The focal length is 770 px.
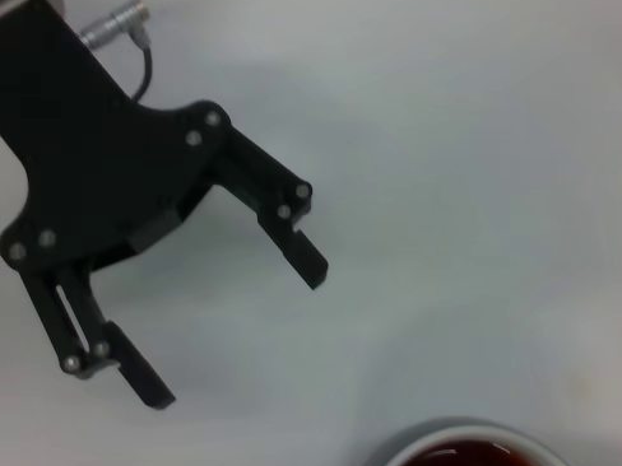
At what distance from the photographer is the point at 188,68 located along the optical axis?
0.398 meters

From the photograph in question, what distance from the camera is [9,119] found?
0.269 metres

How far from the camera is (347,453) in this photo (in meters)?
0.329

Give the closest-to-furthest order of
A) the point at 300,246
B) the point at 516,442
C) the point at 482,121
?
the point at 300,246
the point at 516,442
the point at 482,121

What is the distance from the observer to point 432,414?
33.1cm

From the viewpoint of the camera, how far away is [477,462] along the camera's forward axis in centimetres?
31.4

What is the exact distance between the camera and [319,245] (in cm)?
36.0

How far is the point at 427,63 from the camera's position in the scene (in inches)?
15.36

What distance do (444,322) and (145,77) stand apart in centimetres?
19.0

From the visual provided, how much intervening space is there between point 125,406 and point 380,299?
0.121 metres

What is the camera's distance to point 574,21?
0.391m

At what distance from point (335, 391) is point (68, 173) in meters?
0.148

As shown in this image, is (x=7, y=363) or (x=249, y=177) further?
(x=7, y=363)

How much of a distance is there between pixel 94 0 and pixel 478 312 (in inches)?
10.08

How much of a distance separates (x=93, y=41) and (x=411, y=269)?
165mm

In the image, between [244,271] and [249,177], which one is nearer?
[249,177]

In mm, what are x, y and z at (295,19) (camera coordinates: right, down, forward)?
(-8, -111, 404)

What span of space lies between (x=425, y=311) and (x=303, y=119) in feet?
0.374

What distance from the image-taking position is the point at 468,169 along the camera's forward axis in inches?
14.49

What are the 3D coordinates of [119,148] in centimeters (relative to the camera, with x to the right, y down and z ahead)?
(-6.3, -2.8, 26.2)

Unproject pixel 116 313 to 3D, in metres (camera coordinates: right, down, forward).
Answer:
(-0.087, 0.037, 0.356)

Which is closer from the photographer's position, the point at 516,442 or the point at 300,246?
the point at 300,246

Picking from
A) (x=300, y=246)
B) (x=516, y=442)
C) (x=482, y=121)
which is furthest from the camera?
(x=482, y=121)
